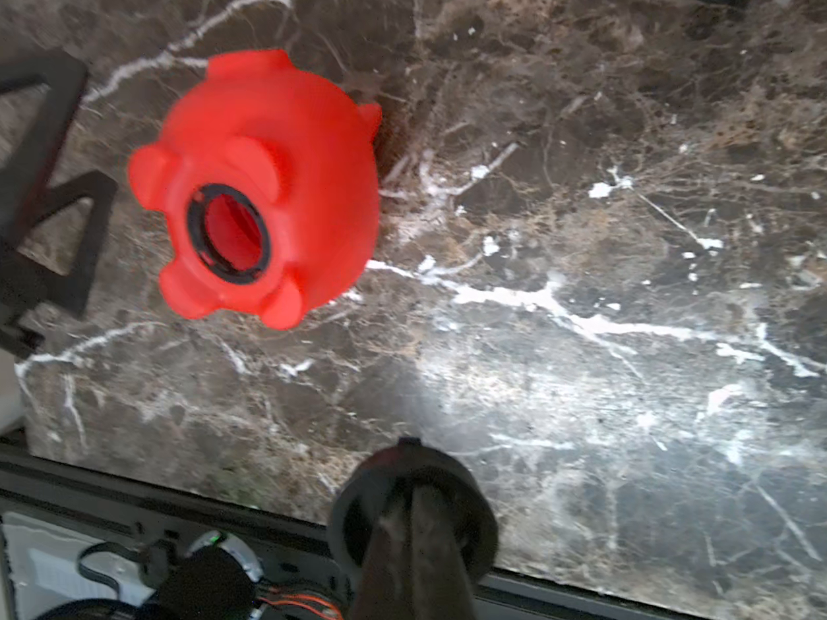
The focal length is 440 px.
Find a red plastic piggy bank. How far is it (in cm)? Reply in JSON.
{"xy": [258, 178], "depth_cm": 17.2}
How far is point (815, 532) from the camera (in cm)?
21.9
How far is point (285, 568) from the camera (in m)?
0.327
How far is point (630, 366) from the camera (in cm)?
23.7
